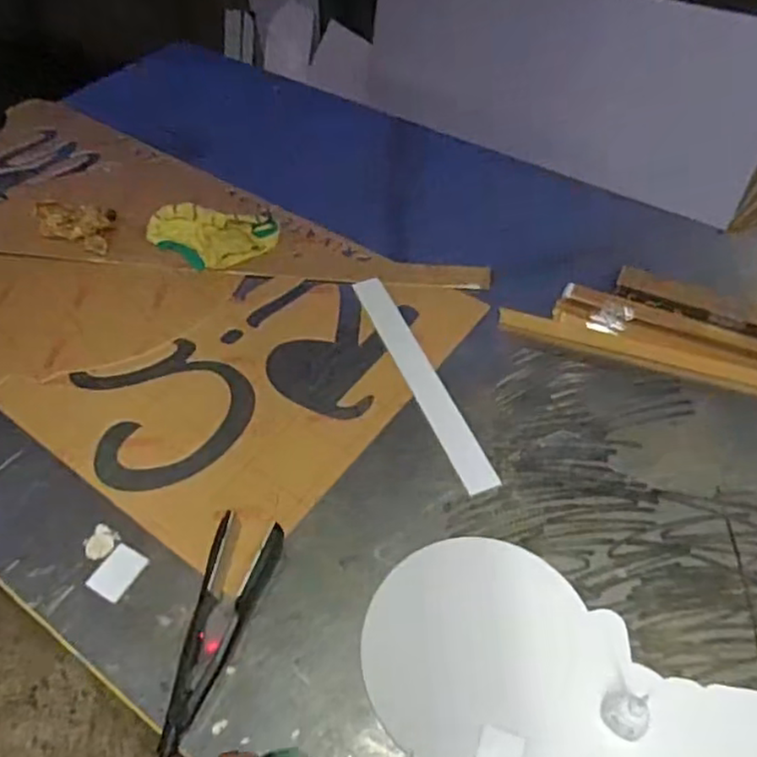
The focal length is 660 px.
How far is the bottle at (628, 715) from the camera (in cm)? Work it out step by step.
Edges: (625, 688), (625, 740)
Actual size ≈ 5.6 cm
Size in pixels = 740 − 688 = 52 px
Distance = focal length × actual size ÷ size in pixels = 660 × 5.6 ÷ 52 = 71.1 cm
